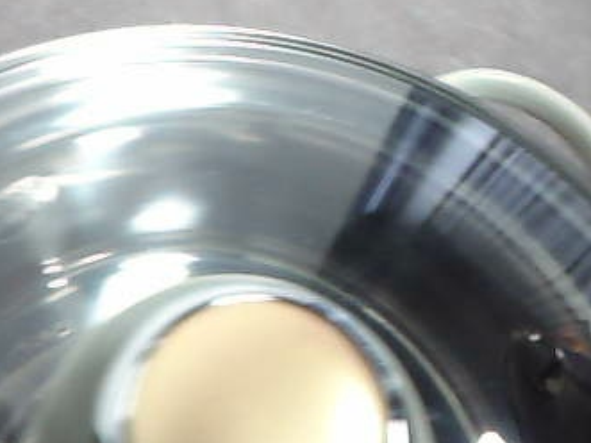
The estimated depth of the knob near (x=258, y=433) from the camera is five inches.
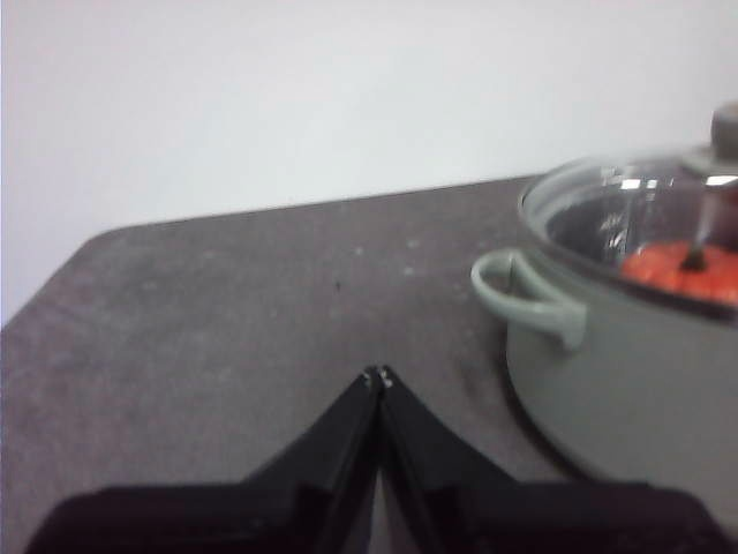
The estimated depth of the spot at (x=524, y=252) from the camera is twelve inches.
